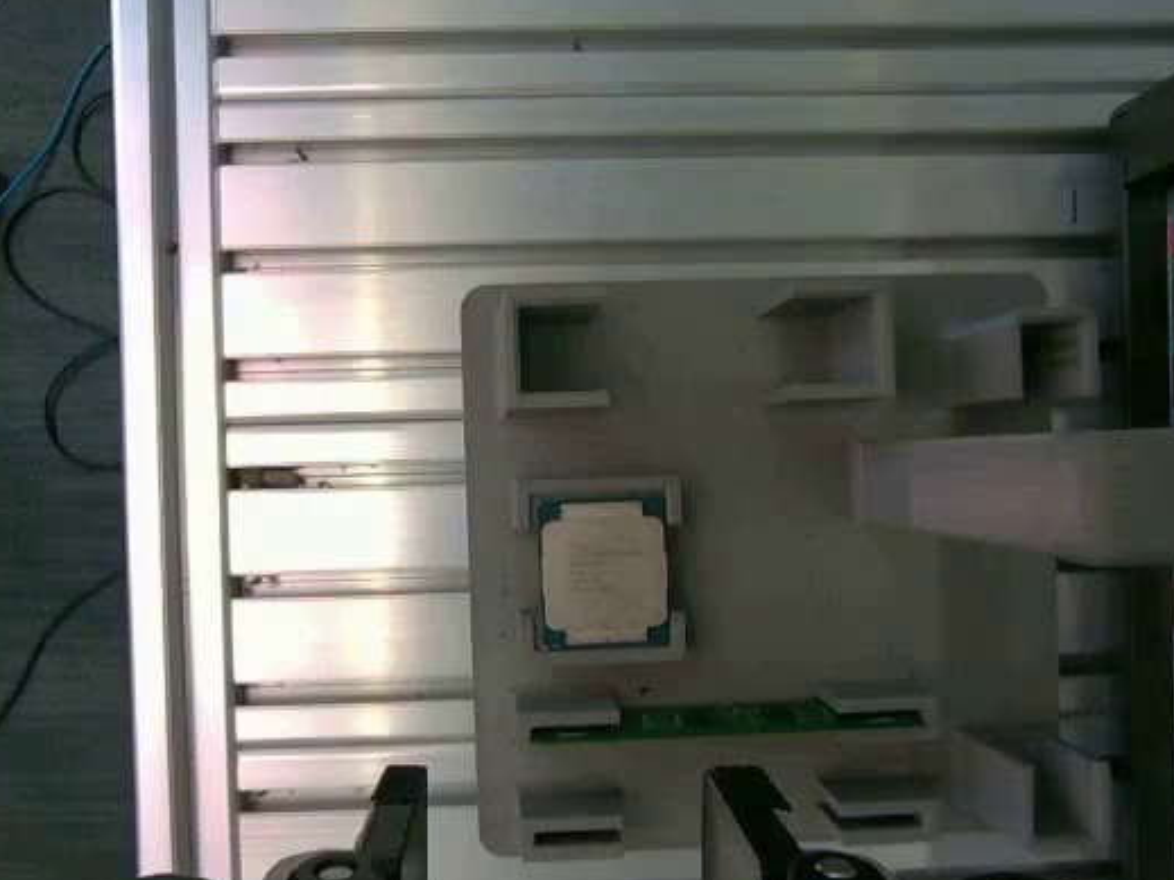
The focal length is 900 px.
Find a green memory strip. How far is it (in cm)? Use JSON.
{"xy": [799, 715], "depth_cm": 31.6}
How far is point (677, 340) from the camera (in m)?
0.326
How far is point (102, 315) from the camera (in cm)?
115.5
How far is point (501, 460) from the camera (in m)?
0.324
